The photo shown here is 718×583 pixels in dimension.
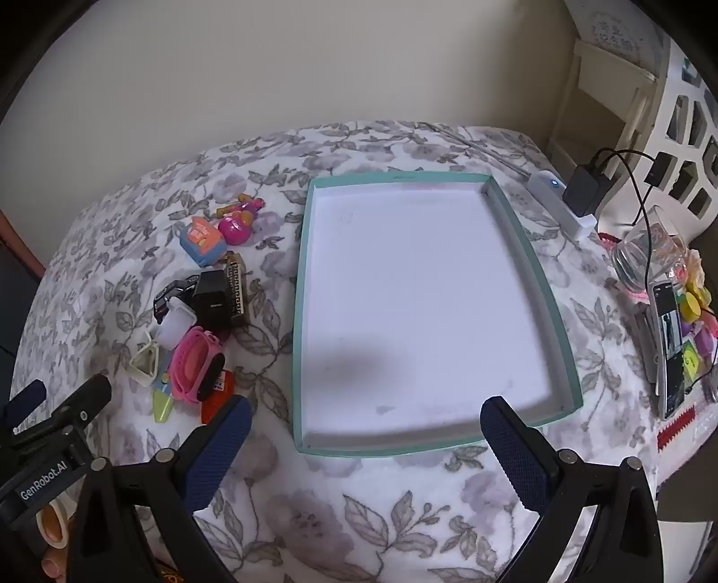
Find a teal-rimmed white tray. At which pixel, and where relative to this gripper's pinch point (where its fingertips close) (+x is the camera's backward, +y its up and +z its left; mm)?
(557, 314), offset (-76, 38, -173)

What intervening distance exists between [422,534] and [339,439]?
0.340ft

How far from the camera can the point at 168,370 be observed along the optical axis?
215 millimetres

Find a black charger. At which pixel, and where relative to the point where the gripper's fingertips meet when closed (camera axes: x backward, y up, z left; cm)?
[584,189], offset (-10.2, 19.3, -26.9)

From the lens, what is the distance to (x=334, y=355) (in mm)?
230

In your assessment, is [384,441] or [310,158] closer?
[384,441]

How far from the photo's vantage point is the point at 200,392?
18.5 centimetres

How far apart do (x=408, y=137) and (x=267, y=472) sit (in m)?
0.50

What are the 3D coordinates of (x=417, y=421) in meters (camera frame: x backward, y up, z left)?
(-0.201, -0.082, -0.042)

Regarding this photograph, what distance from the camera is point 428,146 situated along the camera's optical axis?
37.2cm

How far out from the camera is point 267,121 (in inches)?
16.84

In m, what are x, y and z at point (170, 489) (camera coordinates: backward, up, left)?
(-0.047, -0.044, 0.049)

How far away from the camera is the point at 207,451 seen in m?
0.07

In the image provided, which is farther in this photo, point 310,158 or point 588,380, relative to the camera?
point 310,158

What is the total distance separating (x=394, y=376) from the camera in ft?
0.72

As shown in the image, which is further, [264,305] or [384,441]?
[264,305]

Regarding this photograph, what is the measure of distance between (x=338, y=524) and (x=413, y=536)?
0.06 meters

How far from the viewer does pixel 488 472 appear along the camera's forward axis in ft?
0.58

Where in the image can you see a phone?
(671, 350)

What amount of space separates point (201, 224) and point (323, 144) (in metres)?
0.25

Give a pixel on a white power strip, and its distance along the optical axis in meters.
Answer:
[561, 202], 0.277 meters

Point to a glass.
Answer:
(646, 256)

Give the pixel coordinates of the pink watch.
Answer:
(198, 363)
